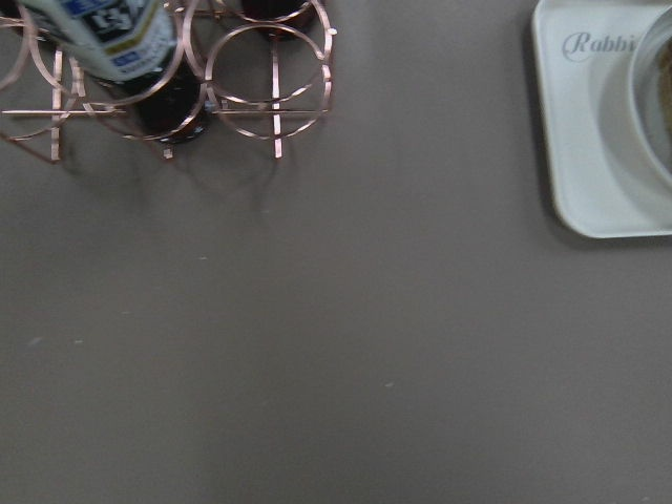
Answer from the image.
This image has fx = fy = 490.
* **the spot at <632, 456> distance from lens:** 394 millimeters
* **camera range to the spot at <603, 327>:** 404 millimeters
* **estimated depth of the spot at <33, 386>:** 374 millimeters
* **the spot at <221, 355> z-depth:** 384 millimeters
* **sensor-to-spot at <425, 414> distance:** 389 millimeters
* **camera depth of the spot at <498, 41>:** 424 millimeters
* **sensor-to-spot at <194, 483> distance:** 373 millimeters
